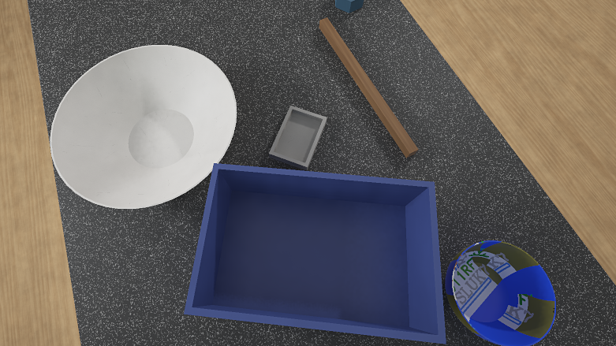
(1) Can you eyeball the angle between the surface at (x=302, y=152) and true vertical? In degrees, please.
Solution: 90
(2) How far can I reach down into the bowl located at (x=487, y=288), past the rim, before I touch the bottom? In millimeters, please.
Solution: 40
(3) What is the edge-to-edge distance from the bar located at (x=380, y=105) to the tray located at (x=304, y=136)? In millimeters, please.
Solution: 61
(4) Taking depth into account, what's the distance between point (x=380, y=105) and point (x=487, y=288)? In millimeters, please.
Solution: 223
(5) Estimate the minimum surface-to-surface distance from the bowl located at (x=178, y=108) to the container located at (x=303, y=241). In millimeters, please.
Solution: 6
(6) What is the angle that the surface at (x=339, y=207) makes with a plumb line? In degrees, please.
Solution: 90
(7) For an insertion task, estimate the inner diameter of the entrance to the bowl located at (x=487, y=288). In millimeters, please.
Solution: 85
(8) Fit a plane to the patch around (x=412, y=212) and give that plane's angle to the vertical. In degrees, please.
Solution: 0
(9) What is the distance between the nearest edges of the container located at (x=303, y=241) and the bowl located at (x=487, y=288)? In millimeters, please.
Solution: 21
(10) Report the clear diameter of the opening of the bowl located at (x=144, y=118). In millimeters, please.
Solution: 197
